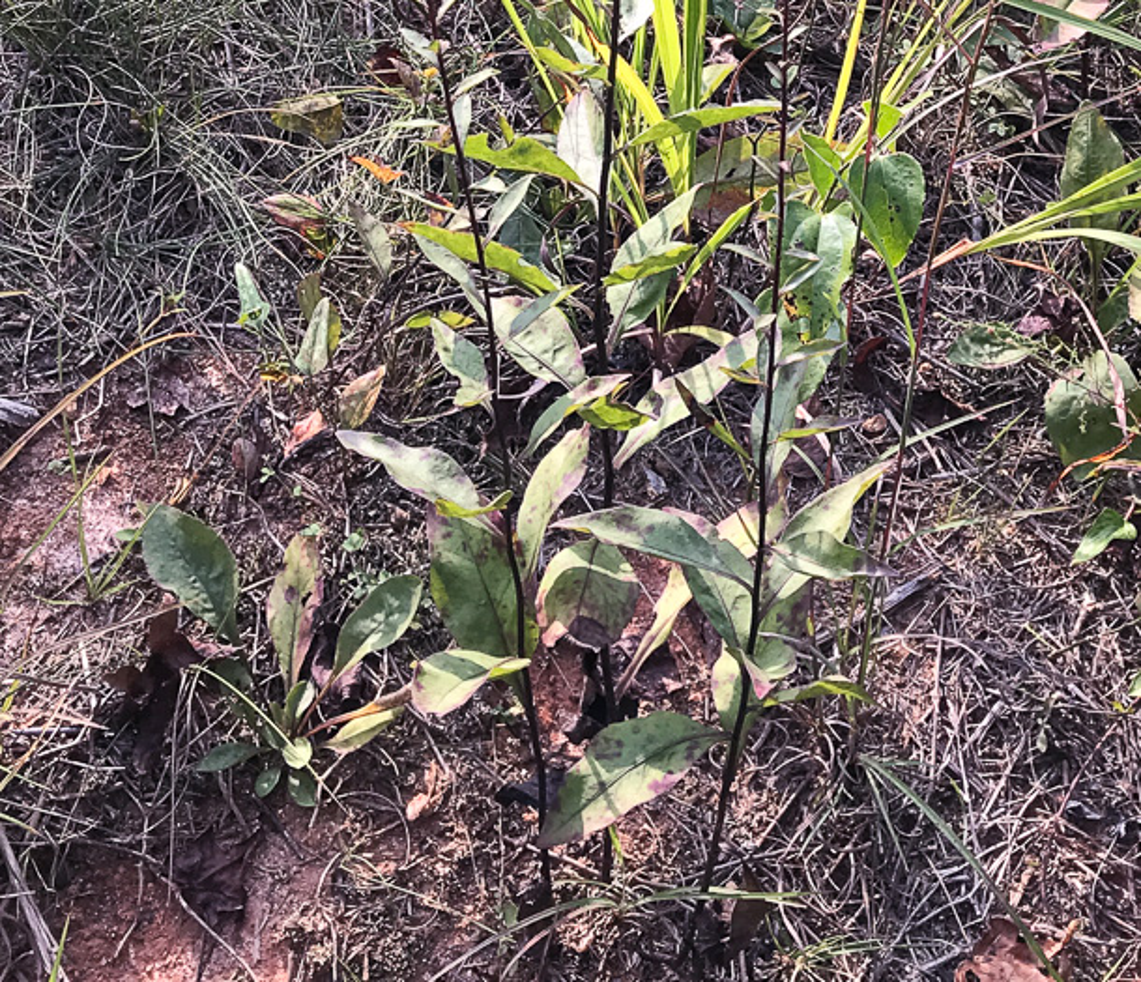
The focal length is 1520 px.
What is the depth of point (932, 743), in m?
0.869
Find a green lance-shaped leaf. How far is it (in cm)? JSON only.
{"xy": [663, 539], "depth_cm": 67.5}
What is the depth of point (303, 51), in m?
1.077
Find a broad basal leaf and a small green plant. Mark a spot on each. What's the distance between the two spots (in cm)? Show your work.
Broad basal leaf: at (623, 773), depth ≈ 73.0 cm
Small green plant: at (292, 640), depth ≈ 86.5 cm
Difference across the image ≈ 19.0 cm
Depth difference = 86.5 − 73.0 = 13.5 cm
Straight-line distance = √(difference across the image² + depth difference²) = √(19.0² + 13.5²) = 23.3 cm
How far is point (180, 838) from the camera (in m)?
0.835
